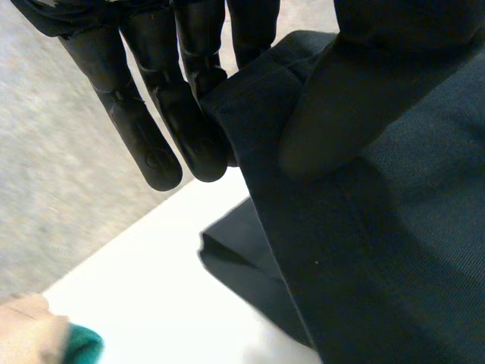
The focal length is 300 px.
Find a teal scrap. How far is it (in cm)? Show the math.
Location: (79, 346)
Endpoints: (67, 343), (102, 350)
Size in the image = √((102 − 67)² + (350 − 343)²) = 36 px
Actual size ≈ 3.5 cm
Depth = focal length × actual size / size in the image = 300 × 3.5 / 36 = 29.2 cm
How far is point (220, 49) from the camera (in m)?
0.69
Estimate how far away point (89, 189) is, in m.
0.59
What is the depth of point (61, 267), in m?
0.57
